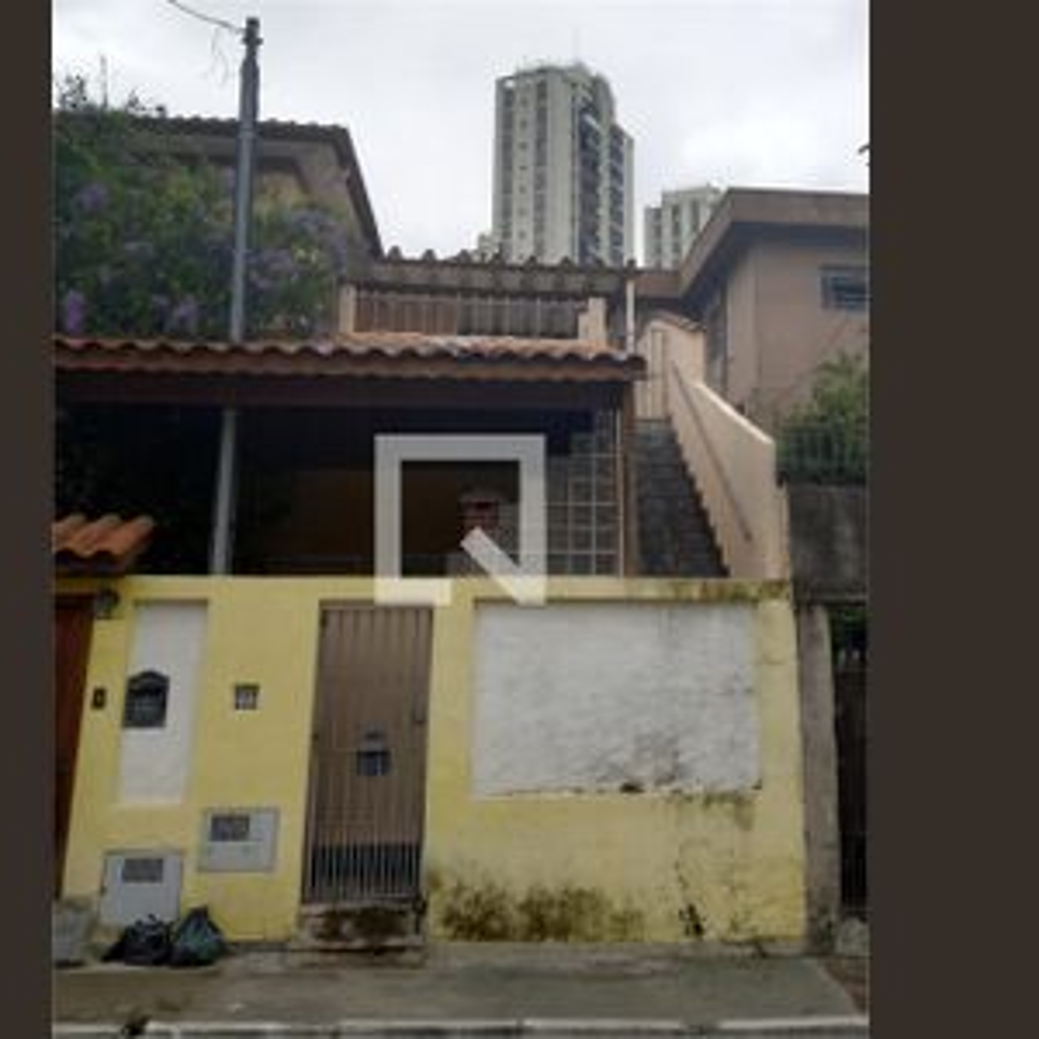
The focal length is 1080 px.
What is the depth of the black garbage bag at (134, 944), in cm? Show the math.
Edge pixels: (104, 952), (171, 952)
Physical size ≈ 36.9 cm
Size in the image = 171 - 104 = 67 px
Distance = focal length × physical size / size in the image = 1080 × 36.9 / 67 = 594.8 cm
